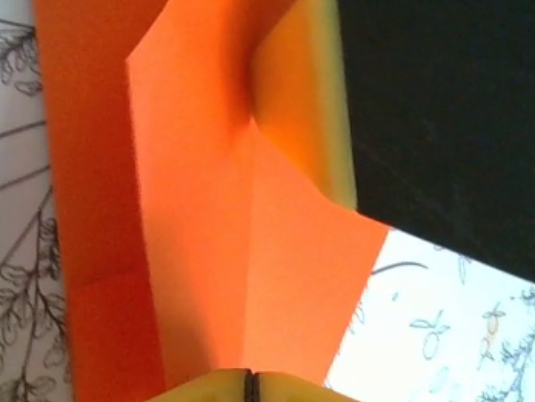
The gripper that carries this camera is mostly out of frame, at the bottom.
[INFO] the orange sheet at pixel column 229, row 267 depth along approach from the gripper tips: 1.3 inches
